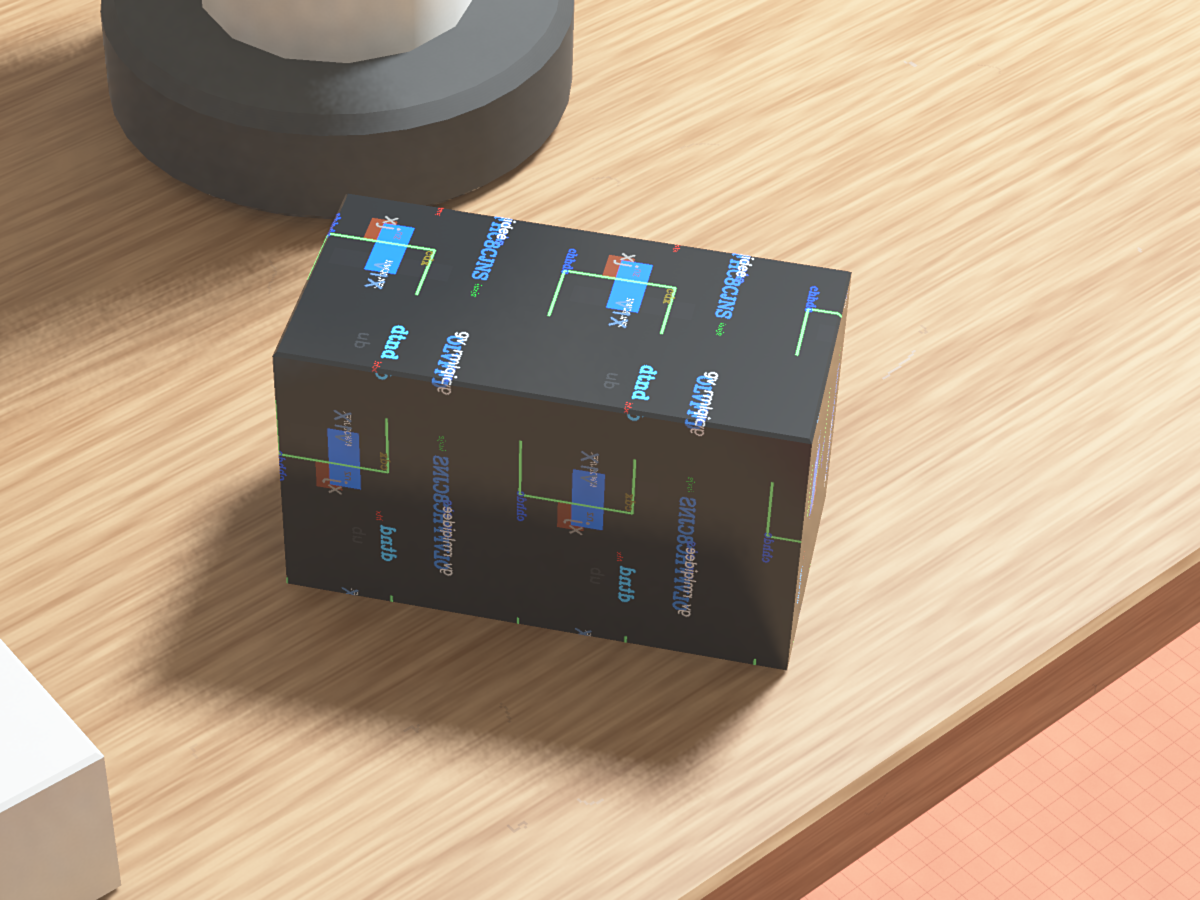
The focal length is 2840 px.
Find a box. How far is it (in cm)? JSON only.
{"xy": [559, 427], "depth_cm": 61.9}
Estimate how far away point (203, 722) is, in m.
0.640
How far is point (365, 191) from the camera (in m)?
0.764
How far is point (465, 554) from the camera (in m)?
0.652
